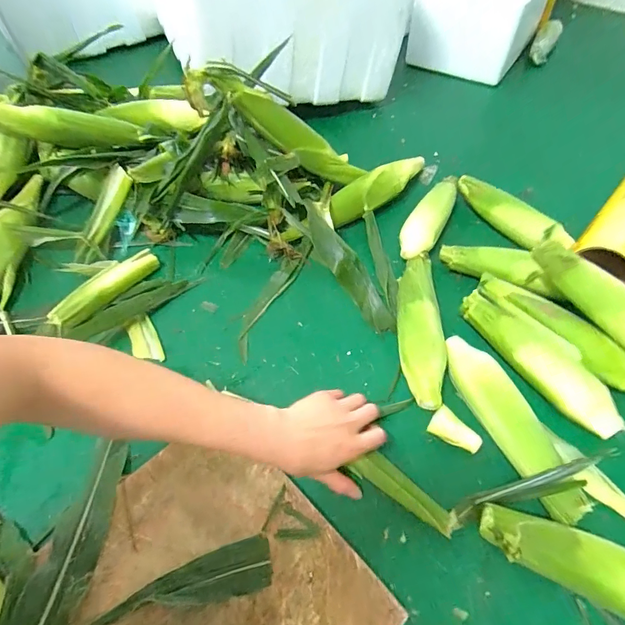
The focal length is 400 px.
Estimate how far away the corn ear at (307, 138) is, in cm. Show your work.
Opposite edges: (235, 92), (351, 182)
Physical size ≈ 25.0 cm
Size in the image = √((351 - 235)² + (182 - 92)²) = 147 px
Depth = focal length · physical size / size in the image = 400 · 25.0 / 147 = 68.0 cm
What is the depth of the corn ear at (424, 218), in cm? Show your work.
Opposite edges: (452, 176), (404, 260)
Physical size ≈ 16.7 cm
Size in the image = √((452 - 404)² + (260 - 176)²) = 97 px
Depth = focal length · physical size / size in the image = 400 · 16.7 / 97 = 68.9 cm
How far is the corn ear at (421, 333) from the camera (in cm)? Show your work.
Opposite edges: (411, 259), (431, 411)
Physical size ≈ 21.7 cm
Size in the image = √((431 - 411)² + (411 - 259)²) = 153 px
Depth = focal length · physical size / size in the image = 400 · 21.7 / 153 = 56.7 cm
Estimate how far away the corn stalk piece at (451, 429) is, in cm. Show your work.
Opposite edges: (433, 414), (477, 452)
Physical size ≈ 7.0 cm
Size in the image = √((477 - 433)² + (452 - 414)²) = 58 px
Depth = focal length · physical size / size in the image = 400 · 7.0 / 58 = 48.3 cm
